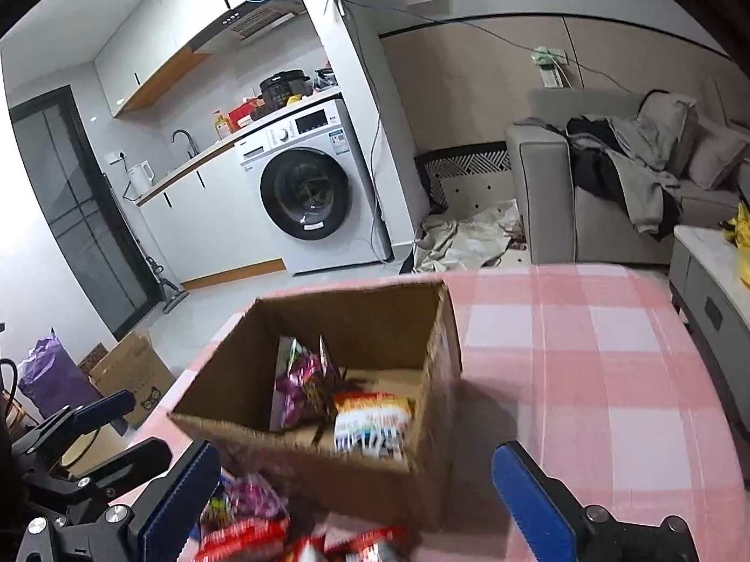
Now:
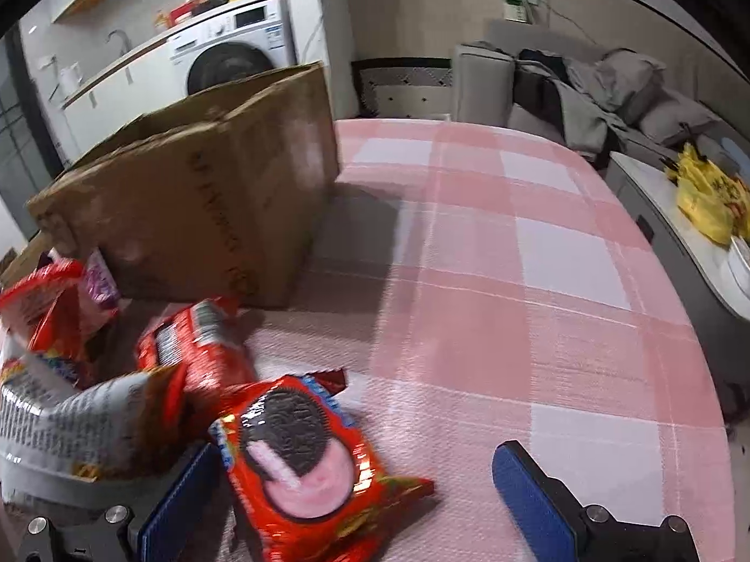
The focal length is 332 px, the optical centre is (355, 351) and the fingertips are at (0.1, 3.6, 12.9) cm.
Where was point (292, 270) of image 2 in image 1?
[441, 502]
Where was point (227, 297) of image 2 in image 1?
[392, 527]
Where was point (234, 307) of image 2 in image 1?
[399, 534]
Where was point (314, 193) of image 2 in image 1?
[450, 422]
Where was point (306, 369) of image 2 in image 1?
out of view
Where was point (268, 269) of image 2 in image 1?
[426, 512]
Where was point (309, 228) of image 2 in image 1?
[449, 457]
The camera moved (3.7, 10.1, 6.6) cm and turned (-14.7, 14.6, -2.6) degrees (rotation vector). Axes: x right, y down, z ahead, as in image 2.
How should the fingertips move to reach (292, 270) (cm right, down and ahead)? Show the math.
In image 1: (441, 502)
Lens distortion: too large to triangulate
Depth: about 18.9 cm
Right of the camera: about -3.7 cm
Down from the camera: about -4.8 cm
From the fingertips = (right, down, depth) - fingertips = (-3.7, -4.8, 18.9) - (0.1, 3.6, 12.9) = (-3.8, -8.4, 6.0) cm
Between the fingers? no
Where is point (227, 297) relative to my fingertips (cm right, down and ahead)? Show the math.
In image 1: (392, 527)
Lens distortion: too large to triangulate
Depth: about 17.5 cm
Right of the camera: about -7.2 cm
Down from the camera: about -3.0 cm
From the fingertips = (right, down, depth) - fingertips = (-7.2, -3.0, 17.5) - (0.1, 3.6, 12.9) = (-7.3, -6.6, 4.6) cm
Between the fingers? no
